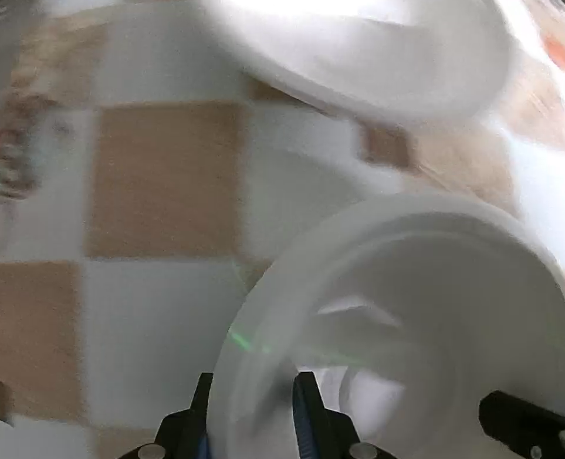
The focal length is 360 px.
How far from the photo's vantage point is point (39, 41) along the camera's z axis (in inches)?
5.74

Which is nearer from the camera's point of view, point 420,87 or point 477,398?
point 477,398

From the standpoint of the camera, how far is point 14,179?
0.428ft

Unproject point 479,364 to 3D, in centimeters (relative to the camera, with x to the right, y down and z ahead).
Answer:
(8.5, 5.3, 12.9)

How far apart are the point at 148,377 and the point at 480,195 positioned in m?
0.160

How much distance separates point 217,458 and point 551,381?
4.86 inches

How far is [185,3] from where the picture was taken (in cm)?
15.4

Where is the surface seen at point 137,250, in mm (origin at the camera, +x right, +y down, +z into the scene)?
(-55, 7, 130)

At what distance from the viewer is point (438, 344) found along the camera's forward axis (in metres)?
0.133

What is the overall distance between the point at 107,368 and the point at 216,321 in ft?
0.158

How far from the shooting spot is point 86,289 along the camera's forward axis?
0.125 metres

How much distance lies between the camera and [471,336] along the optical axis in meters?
0.130

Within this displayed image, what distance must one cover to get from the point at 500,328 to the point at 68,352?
17.5cm

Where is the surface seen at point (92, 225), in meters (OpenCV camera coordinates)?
(-0.075, -0.004, 0.130)

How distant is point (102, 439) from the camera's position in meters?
0.114

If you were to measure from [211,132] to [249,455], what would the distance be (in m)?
0.119

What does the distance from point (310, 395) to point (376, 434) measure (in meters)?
0.050

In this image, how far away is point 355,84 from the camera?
14.7 cm

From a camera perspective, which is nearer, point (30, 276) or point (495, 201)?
point (30, 276)

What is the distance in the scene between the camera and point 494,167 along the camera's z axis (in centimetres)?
15.0
